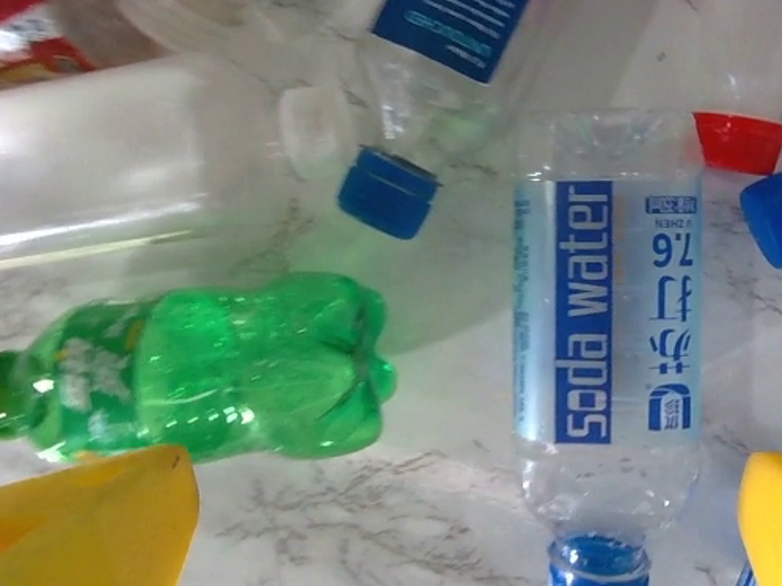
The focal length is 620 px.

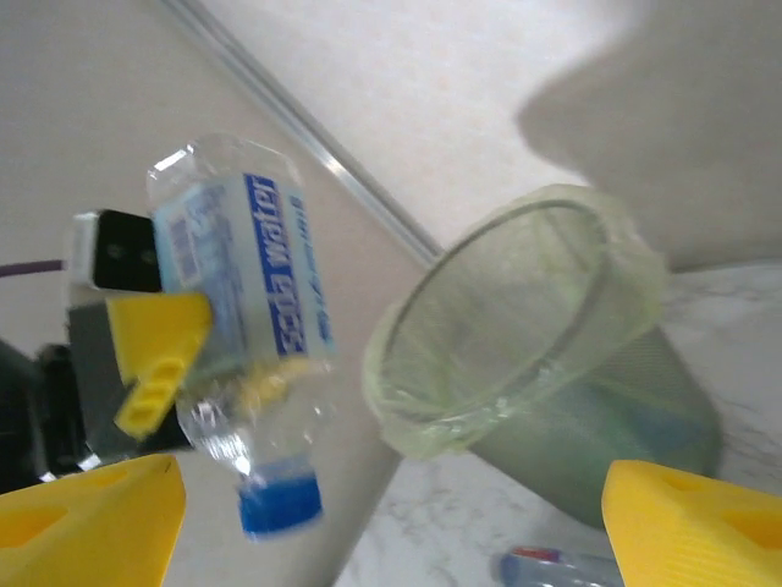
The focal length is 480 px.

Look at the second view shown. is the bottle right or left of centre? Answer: Right.
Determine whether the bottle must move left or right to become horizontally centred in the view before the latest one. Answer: Left.
